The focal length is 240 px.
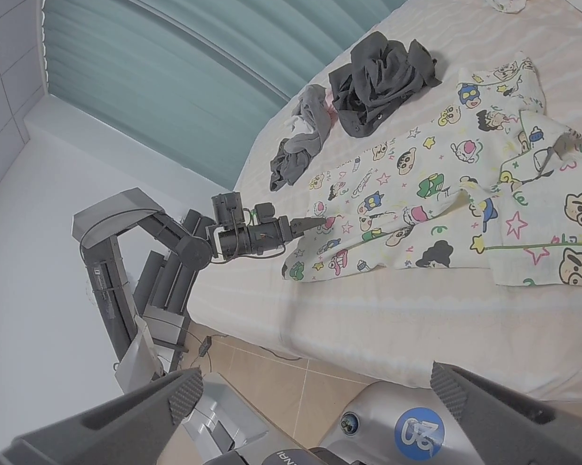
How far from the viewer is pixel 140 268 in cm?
255.6

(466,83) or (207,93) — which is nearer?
(466,83)

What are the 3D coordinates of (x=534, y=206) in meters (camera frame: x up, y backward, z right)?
(0.031, -0.172, 0.237)

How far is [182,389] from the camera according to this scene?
0.239 ft

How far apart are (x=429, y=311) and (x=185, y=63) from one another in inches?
88.19

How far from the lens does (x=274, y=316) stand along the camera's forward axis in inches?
21.60

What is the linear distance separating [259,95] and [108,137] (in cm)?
192.8

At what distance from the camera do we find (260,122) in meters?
2.045

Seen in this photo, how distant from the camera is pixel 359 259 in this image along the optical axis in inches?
14.86

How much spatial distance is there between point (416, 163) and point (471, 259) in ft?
0.710

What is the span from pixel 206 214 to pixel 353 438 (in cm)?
286.3

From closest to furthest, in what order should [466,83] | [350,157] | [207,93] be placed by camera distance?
[466,83] < [350,157] < [207,93]

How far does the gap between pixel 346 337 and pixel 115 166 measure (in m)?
3.048

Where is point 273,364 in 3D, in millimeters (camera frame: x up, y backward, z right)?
(-739, -1265, -108)

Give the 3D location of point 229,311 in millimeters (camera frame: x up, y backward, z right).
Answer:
(-262, -786, -209)

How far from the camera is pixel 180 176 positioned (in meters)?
2.782

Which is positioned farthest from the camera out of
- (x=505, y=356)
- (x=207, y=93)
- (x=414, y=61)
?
(x=207, y=93)

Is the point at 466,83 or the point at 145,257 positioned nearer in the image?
the point at 466,83

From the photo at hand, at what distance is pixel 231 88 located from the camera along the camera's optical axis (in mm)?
1808

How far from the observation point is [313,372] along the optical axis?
39.25 inches

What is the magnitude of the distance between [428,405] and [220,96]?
228.9 cm

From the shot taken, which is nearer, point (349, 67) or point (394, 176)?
point (394, 176)

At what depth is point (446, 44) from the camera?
0.437 metres
